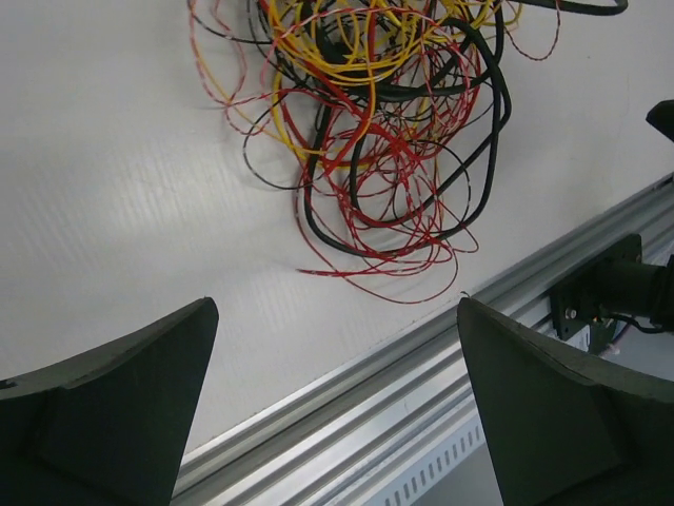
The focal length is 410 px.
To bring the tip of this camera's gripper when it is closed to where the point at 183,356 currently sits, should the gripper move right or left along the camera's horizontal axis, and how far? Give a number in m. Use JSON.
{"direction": "left", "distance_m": 0.039}

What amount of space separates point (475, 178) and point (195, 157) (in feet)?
0.799

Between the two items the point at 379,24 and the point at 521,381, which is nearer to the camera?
the point at 521,381

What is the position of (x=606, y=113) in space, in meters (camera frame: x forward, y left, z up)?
(0.458, -0.327, 0.176)

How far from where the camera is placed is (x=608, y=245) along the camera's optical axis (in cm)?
50.1

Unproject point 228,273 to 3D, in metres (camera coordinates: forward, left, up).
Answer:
(0.267, 0.062, -0.005)

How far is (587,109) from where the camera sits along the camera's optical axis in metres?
0.437

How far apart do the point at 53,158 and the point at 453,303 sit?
317 mm

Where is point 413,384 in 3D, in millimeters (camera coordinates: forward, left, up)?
(365, -80, -105)

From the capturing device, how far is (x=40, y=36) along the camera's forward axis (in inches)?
8.08

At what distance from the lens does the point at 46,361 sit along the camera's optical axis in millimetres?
226

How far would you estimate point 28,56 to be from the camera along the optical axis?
0.670 ft

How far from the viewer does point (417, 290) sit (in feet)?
1.149

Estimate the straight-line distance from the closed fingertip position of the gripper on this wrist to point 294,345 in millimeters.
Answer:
156

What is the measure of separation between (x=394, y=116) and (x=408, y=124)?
15 mm

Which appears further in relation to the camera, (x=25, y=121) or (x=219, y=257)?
(x=219, y=257)

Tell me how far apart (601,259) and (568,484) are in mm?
509

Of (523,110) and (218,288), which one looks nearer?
(218,288)

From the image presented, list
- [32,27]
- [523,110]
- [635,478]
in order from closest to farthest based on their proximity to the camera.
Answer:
1. [635,478]
2. [32,27]
3. [523,110]

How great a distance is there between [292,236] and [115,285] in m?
0.112

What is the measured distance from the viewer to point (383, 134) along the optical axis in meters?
0.286

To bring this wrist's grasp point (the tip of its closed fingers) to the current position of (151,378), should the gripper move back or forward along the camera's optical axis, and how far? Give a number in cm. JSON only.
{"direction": "back", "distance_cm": 4.9}

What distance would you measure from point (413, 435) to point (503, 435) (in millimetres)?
290

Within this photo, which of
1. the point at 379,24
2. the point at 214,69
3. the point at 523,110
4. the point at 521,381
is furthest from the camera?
the point at 523,110

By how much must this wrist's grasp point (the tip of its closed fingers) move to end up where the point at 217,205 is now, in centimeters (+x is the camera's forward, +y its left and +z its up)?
(10.8, 6.4, 5.5)

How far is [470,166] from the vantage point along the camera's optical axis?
0.359 metres

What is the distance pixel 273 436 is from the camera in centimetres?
30.2
